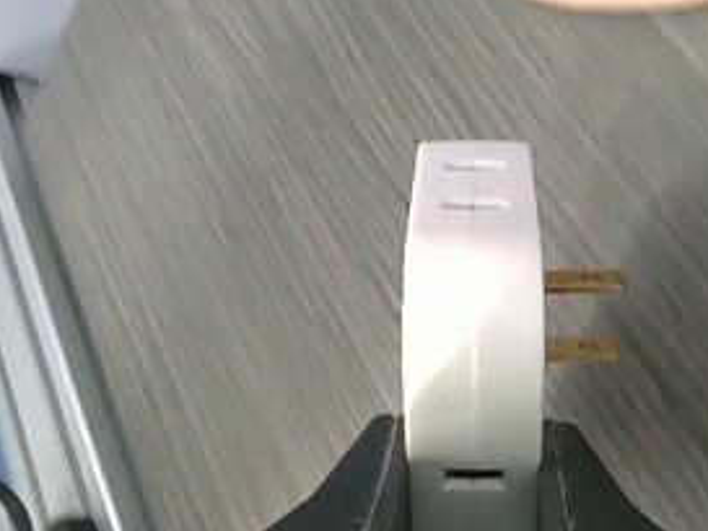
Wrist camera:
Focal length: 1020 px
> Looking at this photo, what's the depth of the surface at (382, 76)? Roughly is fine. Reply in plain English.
It's about 23 cm away.
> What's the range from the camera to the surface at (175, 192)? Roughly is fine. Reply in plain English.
Somewhere near 31 cm.
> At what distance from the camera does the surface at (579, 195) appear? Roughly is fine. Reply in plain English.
Looks like 18 cm.
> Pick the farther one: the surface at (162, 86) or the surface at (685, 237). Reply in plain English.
The surface at (162, 86) is farther.
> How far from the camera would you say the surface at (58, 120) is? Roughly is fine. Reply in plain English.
About 39 cm from the camera.
